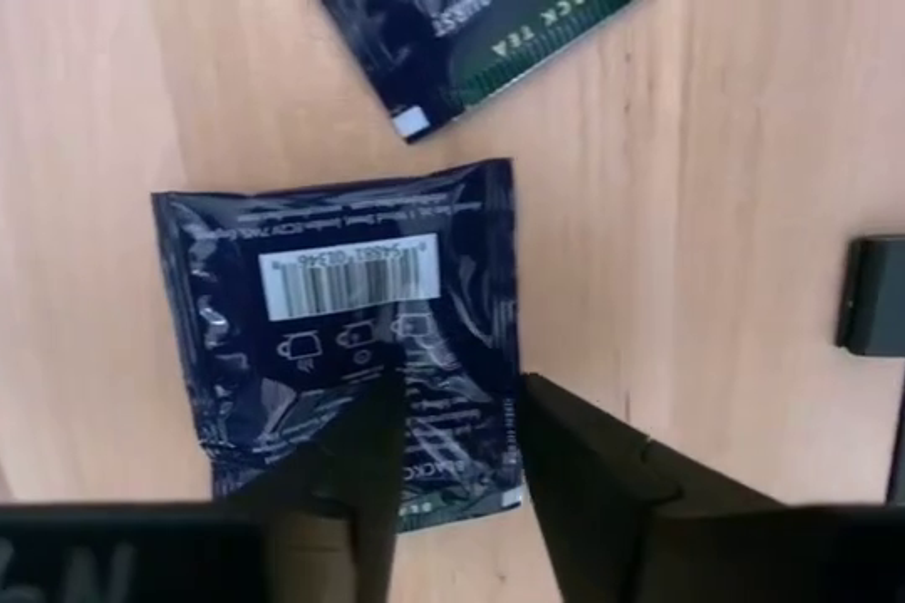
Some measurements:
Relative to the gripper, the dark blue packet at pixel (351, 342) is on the left.
